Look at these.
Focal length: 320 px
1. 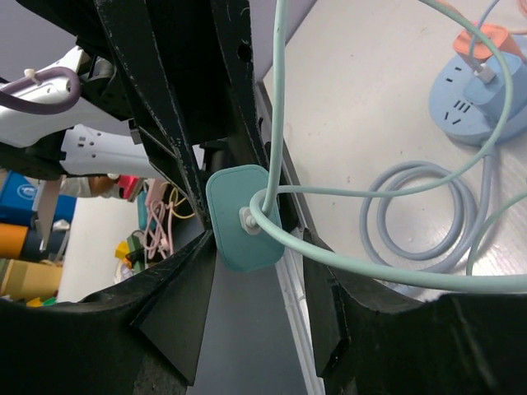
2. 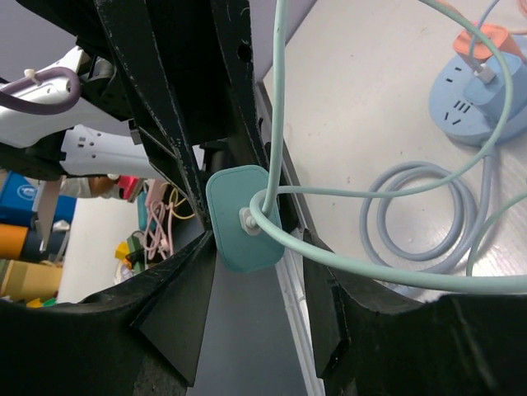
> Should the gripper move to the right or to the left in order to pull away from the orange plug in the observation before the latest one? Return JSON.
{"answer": "left"}
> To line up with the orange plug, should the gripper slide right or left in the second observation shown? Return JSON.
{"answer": "right"}
